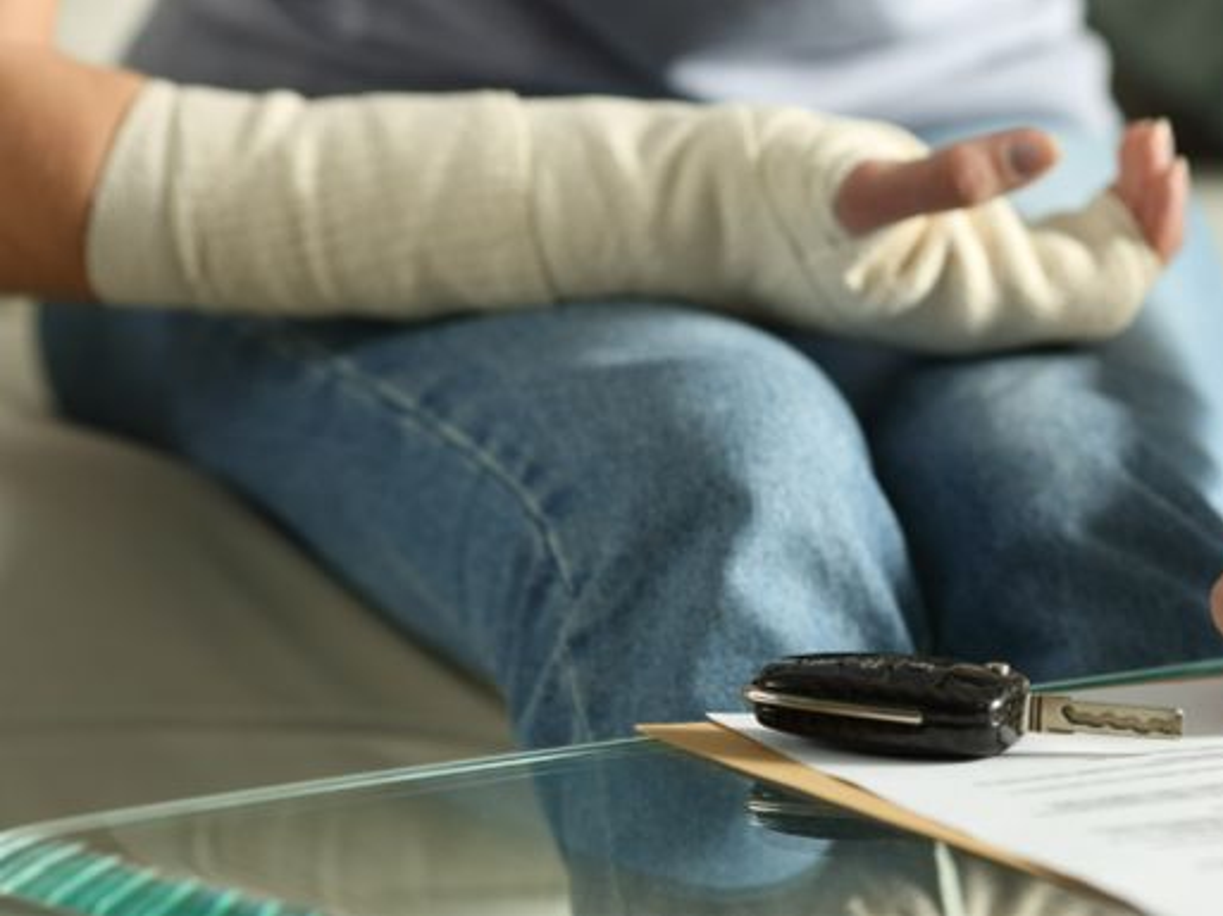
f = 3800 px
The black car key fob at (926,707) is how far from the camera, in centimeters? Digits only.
94.6

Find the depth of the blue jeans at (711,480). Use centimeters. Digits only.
112.7

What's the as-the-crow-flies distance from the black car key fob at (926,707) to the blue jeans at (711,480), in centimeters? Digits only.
19.8

